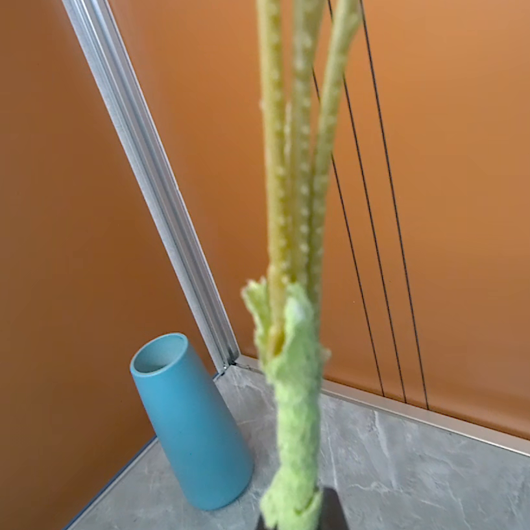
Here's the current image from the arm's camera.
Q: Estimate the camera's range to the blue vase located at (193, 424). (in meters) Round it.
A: 0.52
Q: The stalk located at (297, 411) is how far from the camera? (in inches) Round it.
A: 3
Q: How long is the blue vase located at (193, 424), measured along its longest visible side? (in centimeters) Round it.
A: 22
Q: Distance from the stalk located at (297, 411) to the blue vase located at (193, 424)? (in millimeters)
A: 489
